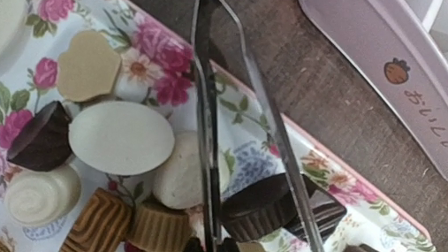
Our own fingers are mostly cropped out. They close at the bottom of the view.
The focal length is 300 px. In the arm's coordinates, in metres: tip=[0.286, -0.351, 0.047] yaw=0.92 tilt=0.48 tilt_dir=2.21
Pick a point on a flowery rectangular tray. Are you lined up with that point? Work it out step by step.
Flowery rectangular tray: pixel (149, 57)
Going straight down, the gripper lands at: (202, 221)
Error right in the image ≈ -0.022 m
Error up in the image ≈ 0.070 m
Image right, in the arm's axes = (cos(yaw), sin(yaw)) = (cos(0.92), sin(0.92)) = (0.606, 0.796)
Image up, in the arm's axes = (-sin(yaw), cos(yaw)) = (-0.796, 0.606)
Move = error right × image right + error up × image up = -0.022 × (0.606, 0.796) + 0.070 × (-0.796, 0.606) = (-0.069, 0.025) m
New position = tip + move = (0.286, -0.351) + (-0.069, 0.025) = (0.217, -0.326) m
Distance to move = √((-0.069)² + 0.025²) = 0.073 m
Lined up (within 0.02 m)? 0.073 ≥ 0.02, so no
